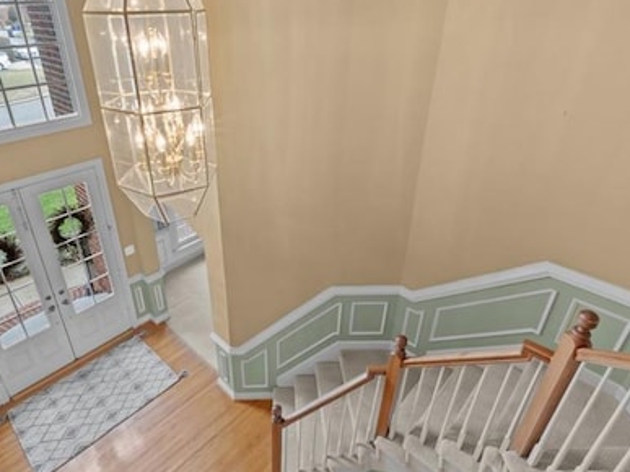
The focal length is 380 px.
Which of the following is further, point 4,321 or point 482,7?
point 4,321

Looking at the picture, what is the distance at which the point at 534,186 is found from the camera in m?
2.70

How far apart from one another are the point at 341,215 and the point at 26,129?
287cm

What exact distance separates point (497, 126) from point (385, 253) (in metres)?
1.41

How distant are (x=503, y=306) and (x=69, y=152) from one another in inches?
159

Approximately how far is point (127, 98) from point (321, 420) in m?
3.05

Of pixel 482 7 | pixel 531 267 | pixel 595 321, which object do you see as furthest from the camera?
pixel 531 267

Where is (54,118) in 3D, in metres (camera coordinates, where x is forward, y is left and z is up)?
(3.21, 2.45, 1.11)

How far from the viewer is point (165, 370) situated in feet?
14.2

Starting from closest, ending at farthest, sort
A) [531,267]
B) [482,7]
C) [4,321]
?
[482,7], [531,267], [4,321]

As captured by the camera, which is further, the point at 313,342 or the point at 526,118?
the point at 313,342

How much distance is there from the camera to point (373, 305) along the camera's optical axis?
3.86 metres

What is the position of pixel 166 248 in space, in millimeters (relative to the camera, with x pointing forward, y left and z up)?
(5799, 2366, -163)

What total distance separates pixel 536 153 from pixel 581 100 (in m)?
0.39

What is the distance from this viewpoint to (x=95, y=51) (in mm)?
1865

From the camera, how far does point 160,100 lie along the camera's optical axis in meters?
1.77

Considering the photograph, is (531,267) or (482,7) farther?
(531,267)

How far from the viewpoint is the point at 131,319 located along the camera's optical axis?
4.63m

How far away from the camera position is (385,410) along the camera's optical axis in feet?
8.87

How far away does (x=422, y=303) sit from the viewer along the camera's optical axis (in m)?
3.66

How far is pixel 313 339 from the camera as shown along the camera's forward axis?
394 centimetres

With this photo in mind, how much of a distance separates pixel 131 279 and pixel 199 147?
3.04 metres

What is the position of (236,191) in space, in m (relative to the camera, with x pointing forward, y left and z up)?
(2.77, 0.60, 0.35)
